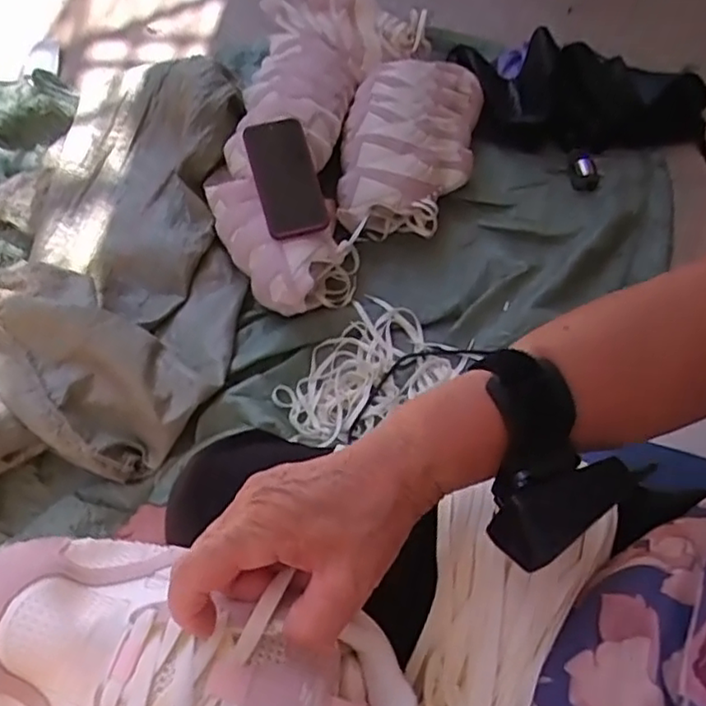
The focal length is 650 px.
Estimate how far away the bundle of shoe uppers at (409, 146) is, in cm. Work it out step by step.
Edge pixels: (393, 60), (393, 231)
True span: about 27.6 cm
Apparent span = 231 - 60 = 171 px
Depth = focal length * true span / apparent span = 650 * 27.6 / 171 = 104.9 cm
